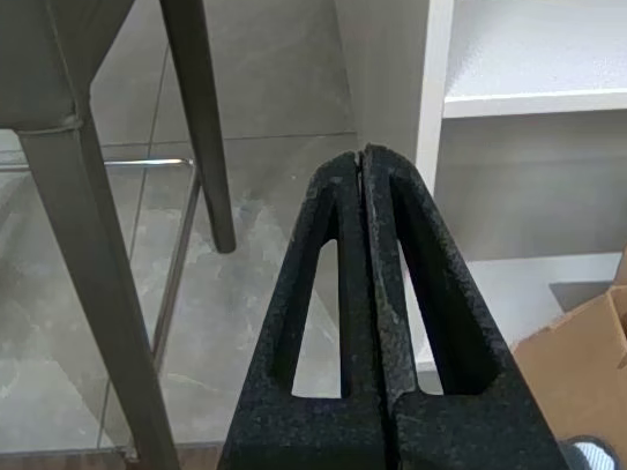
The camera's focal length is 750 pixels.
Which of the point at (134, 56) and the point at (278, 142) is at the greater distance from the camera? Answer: the point at (134, 56)
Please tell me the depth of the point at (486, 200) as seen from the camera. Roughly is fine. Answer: about 101 centimetres
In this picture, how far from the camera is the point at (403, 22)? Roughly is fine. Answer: about 64 centimetres
